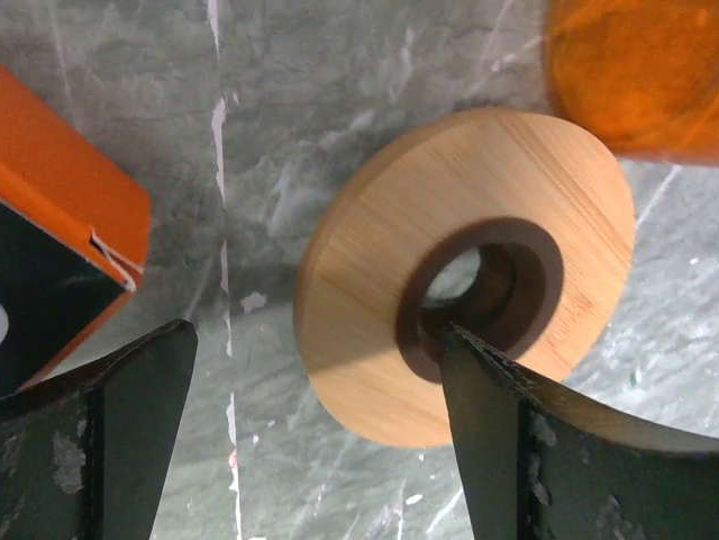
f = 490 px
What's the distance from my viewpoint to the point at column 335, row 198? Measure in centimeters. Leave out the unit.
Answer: 14.0
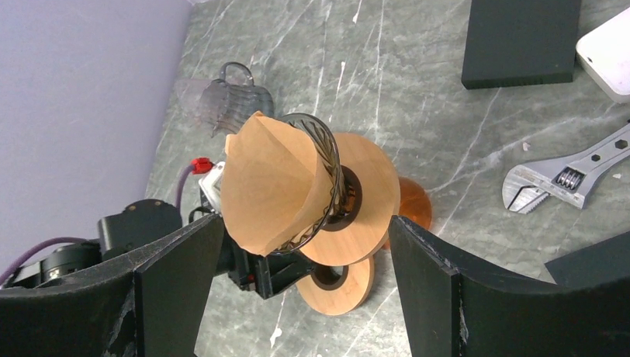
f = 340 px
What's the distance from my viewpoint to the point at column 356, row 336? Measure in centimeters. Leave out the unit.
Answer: 42.2
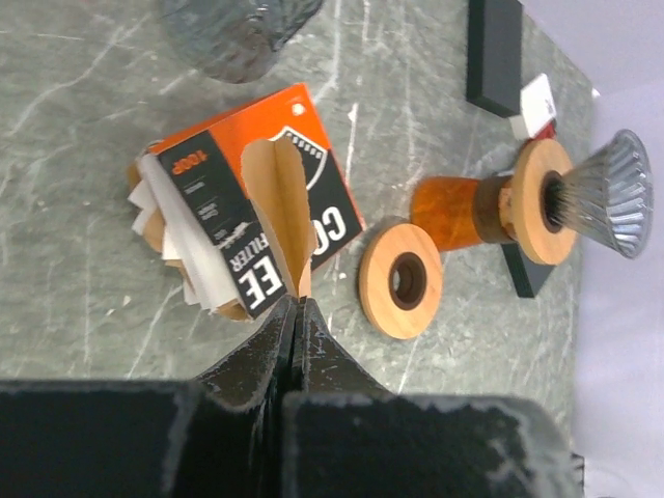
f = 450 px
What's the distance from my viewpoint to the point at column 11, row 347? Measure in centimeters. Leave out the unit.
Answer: 26.8
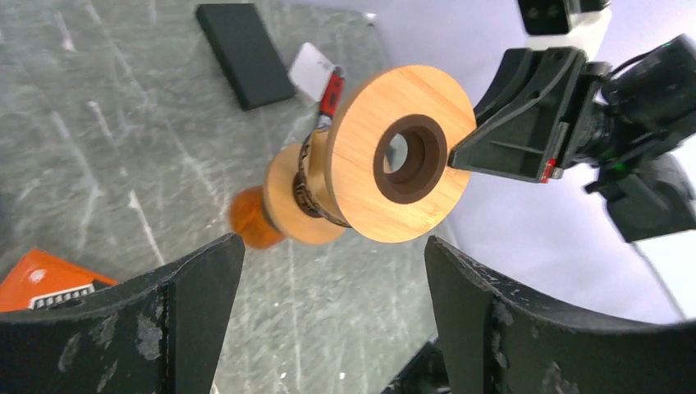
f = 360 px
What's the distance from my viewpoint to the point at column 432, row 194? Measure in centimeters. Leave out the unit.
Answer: 25.5
